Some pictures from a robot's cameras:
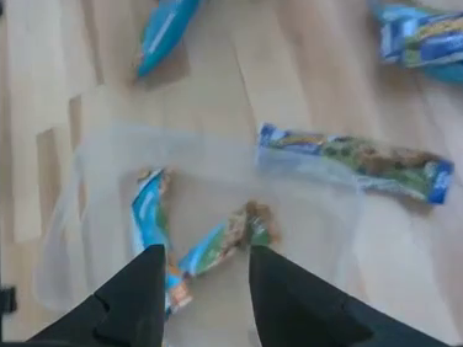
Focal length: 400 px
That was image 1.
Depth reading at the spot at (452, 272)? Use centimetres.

Roughly 28.1 centimetres.

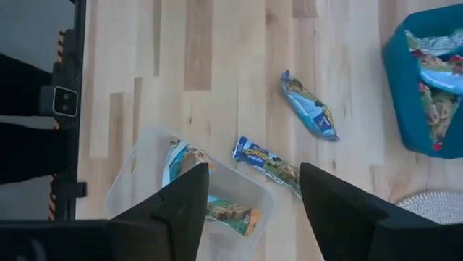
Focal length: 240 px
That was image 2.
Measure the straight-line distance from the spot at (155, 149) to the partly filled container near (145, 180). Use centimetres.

Roughly 5.4 centimetres.

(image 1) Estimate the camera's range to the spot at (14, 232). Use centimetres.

Roughly 37.1 centimetres.

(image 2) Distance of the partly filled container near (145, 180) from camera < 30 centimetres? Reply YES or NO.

NO.

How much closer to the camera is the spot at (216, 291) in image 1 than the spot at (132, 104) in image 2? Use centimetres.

8.7 centimetres.

